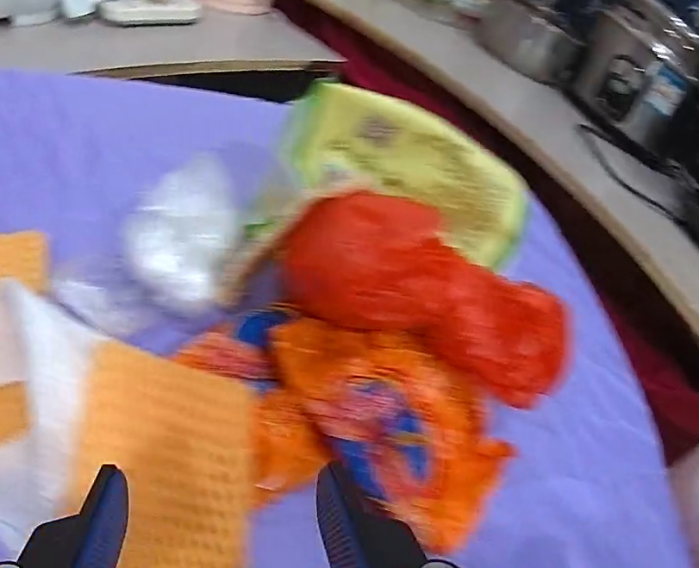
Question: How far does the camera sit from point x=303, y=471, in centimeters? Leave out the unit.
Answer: 21.7

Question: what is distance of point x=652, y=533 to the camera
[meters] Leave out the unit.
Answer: 0.307

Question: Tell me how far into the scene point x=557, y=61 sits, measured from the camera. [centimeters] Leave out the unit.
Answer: 82.9

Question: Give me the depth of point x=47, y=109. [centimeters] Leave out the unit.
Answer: 33.9

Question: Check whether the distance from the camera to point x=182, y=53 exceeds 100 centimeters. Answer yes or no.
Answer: No.

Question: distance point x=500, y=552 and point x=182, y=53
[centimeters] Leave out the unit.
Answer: 58.1

